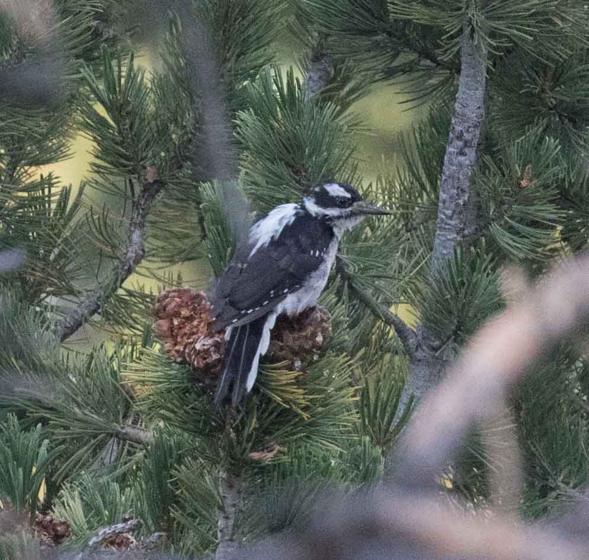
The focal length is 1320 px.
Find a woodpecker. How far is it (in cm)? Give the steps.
Location: (279, 276)
Edges: (214, 404), (340, 184)
Size in pixels = √((340 − 214)² + (404 − 184)²) = 254 px
Actual size ≈ 20.1 cm
Distance from the camera = focal length × actual size ÷ size in pixels = 1320 × 20.1 ÷ 254 = 104.5 cm
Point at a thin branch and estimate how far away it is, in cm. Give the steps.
Location: (121, 266)
Edges: (63, 341), (162, 183)
Size in pixels = √((162 − 63)² + (341 − 183)²) = 186 px
Actual size ≈ 15.7 cm
Distance from the camera = focal length × actual size ÷ size in pixels = 1320 × 15.7 ÷ 186 = 111.4 cm
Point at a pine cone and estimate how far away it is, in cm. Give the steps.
Location: (189, 331)
Edges: (166, 290), (215, 381)
Size in pixels = √((215 − 166)² + (381 − 290)²) = 103 px
Actual size ≈ 6.7 cm
Distance from the camera = focal length × actual size ÷ size in pixels = 1320 × 6.7 ÷ 103 = 85.9 cm
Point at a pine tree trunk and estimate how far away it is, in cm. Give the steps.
Location: (453, 210)
Edges: (389, 473), (467, 28)
Size in pixels = √((467 − 389)² + (473 − 28)²) = 452 px
Actual size ≈ 34.4 cm
Distance from the camera = focal length × actual size ÷ size in pixels = 1320 × 34.4 ÷ 452 = 100.5 cm
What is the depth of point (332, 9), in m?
1.02
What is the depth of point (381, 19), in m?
1.03
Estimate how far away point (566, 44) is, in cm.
101.7
